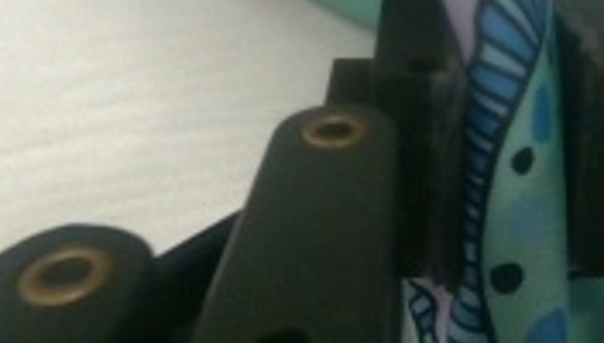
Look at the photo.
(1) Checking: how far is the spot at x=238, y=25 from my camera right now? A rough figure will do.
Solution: 0.12 m
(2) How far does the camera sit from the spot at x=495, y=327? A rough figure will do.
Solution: 0.08 m
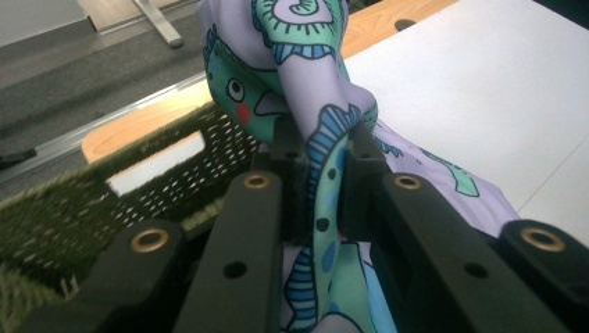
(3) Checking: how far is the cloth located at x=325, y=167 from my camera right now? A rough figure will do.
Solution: 0.09 m
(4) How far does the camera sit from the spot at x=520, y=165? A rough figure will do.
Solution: 0.37 m
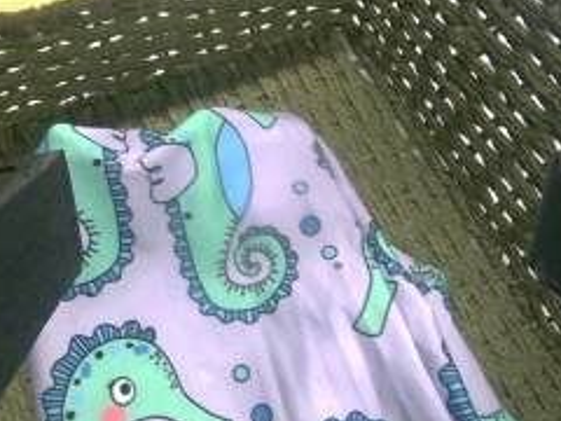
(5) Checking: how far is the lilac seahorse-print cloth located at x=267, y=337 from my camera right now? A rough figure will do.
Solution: 0.19 m
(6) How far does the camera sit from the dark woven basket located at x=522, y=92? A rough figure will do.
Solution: 0.19 m
